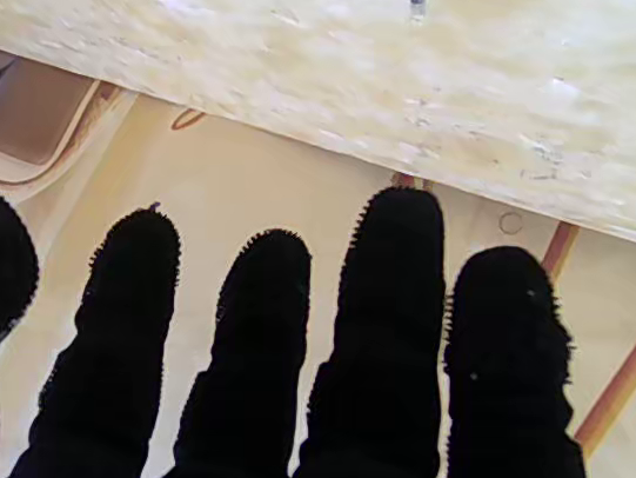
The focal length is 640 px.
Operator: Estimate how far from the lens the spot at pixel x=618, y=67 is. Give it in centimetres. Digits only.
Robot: 22.6
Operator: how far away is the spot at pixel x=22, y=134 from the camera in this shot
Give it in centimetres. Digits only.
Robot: 51.4
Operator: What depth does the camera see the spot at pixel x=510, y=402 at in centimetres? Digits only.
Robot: 11.9
